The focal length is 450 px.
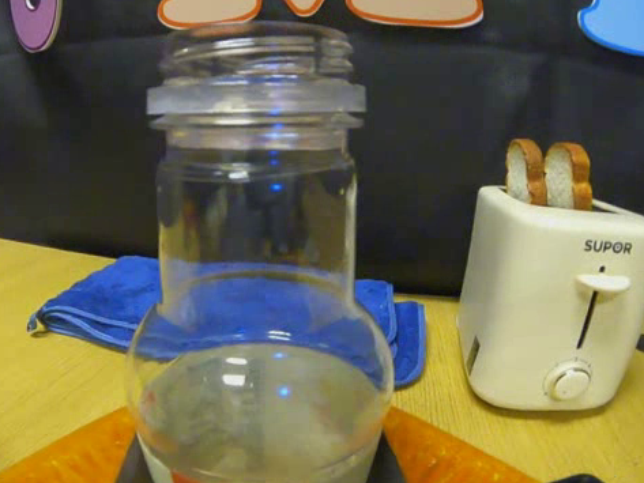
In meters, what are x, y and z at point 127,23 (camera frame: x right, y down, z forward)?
(-0.240, -0.315, 0.446)

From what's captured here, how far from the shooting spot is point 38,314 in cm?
35.1

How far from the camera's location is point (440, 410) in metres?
0.301

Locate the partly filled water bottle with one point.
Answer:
(260, 423)

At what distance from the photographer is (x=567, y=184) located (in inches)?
12.91

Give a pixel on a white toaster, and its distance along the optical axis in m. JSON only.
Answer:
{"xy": [558, 301], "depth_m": 0.254}

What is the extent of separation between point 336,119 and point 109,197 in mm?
544

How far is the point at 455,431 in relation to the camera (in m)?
0.274

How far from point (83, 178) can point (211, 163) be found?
559 mm

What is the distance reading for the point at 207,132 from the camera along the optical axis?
0.075 metres

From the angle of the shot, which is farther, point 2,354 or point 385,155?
point 385,155

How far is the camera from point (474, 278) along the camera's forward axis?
384 millimetres

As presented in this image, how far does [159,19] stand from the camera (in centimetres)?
43.9

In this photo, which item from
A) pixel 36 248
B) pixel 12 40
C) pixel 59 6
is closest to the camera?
pixel 59 6

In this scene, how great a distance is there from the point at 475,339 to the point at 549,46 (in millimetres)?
362

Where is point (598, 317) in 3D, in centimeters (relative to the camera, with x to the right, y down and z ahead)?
(18.7, 6.0, 24.6)

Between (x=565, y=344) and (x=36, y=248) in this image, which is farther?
(x=36, y=248)

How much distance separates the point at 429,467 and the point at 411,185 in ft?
1.322

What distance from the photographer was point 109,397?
0.900 ft
